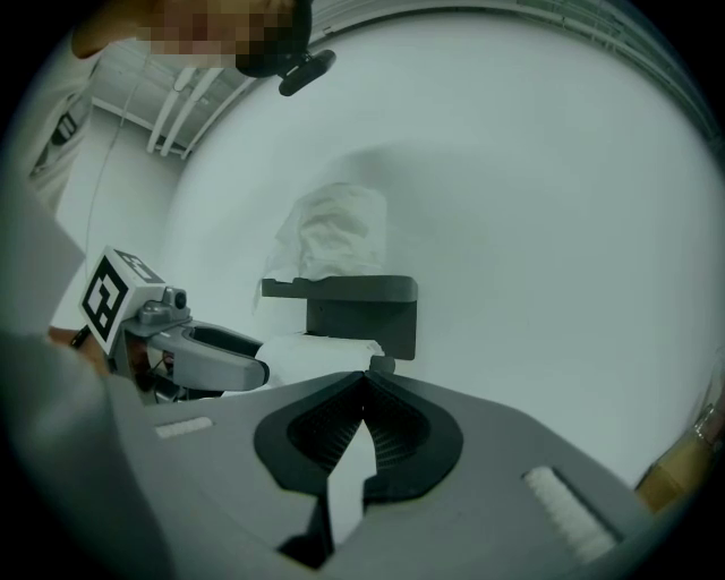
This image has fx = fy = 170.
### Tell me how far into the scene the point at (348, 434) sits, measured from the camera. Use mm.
85 mm.

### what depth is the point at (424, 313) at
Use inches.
8.0 in.

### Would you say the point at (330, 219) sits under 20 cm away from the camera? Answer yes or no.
Yes.

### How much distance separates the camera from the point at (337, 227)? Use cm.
14.8 cm.

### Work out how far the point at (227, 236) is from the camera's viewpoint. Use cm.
38.7 cm.

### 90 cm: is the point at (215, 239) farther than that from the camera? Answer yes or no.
No.

